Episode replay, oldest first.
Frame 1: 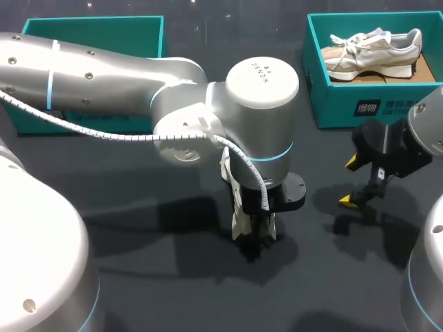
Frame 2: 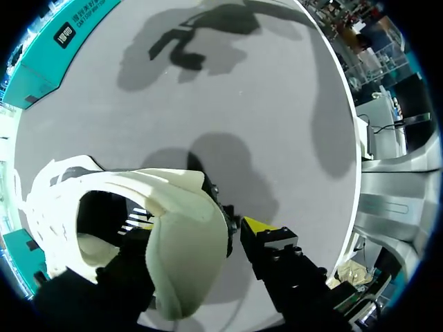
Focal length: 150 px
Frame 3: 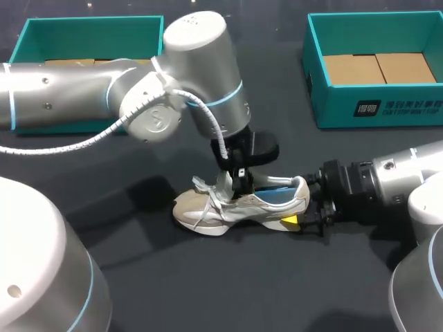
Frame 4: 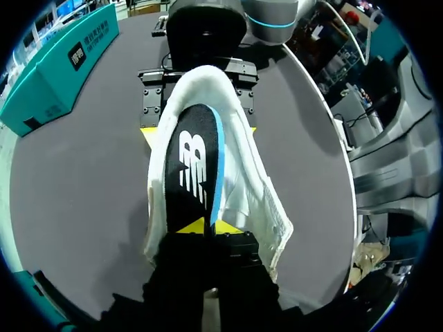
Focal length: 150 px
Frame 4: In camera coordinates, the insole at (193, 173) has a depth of 4 in.
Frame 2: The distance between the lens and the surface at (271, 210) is 6 in.
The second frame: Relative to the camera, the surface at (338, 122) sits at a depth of 7 in.
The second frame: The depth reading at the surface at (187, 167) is 6 in.
